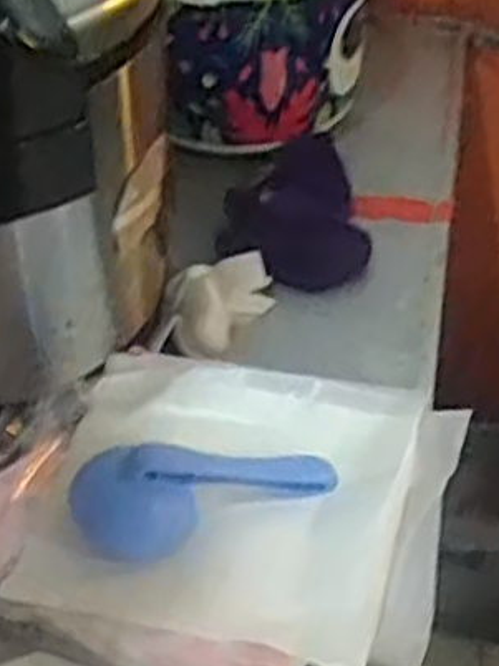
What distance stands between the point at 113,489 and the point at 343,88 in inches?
22.70

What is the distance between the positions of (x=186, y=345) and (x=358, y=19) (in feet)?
1.43

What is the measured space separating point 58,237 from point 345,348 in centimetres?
27.9

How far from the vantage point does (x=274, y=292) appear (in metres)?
1.03

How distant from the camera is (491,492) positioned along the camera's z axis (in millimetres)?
1549

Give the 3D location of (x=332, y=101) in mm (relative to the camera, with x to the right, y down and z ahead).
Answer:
(85, -241, 1201)

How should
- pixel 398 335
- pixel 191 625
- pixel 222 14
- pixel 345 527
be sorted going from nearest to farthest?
pixel 191 625
pixel 345 527
pixel 398 335
pixel 222 14

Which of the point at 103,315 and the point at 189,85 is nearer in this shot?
the point at 103,315

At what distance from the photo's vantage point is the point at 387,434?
87.3cm

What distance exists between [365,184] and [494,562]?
27.05 inches

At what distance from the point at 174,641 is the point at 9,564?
0.490 feet

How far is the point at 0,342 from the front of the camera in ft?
2.76

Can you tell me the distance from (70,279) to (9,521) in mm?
197

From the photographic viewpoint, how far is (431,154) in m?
1.24

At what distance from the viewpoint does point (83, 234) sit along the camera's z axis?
85.9 centimetres

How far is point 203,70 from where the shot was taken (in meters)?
1.13

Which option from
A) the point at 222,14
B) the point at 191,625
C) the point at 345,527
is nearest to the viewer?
the point at 191,625

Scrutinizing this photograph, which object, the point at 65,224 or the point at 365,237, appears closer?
the point at 65,224

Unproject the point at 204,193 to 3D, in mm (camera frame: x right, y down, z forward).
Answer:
(-44, -133, 1068)

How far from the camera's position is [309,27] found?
3.709 ft

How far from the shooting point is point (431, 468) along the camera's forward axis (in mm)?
853

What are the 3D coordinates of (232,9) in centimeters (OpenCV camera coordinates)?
(-1.8, -30.0, 106.5)

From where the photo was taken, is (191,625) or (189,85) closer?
(191,625)
